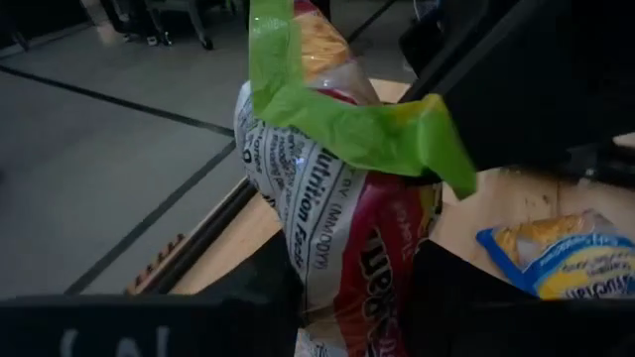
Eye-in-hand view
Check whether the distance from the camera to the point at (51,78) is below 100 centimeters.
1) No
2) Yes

1) No

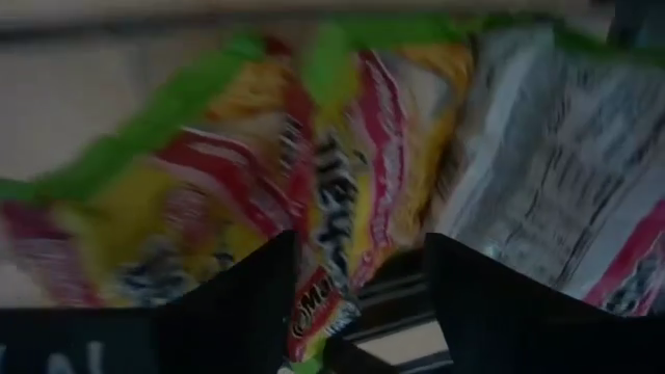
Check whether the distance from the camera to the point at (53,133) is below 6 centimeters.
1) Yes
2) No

2) No

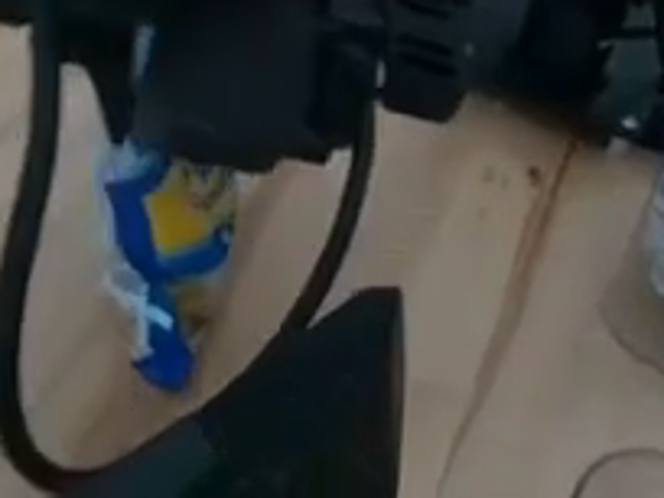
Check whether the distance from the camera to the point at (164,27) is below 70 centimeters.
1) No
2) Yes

2) Yes

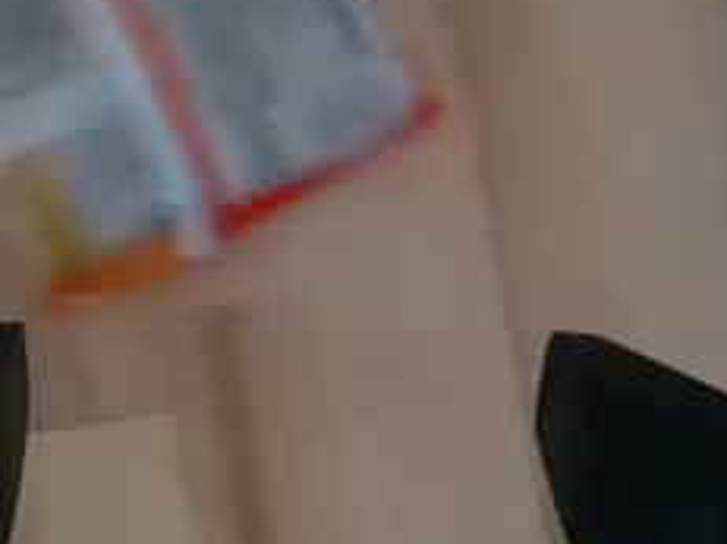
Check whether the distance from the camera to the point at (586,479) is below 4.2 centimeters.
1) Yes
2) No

2) No

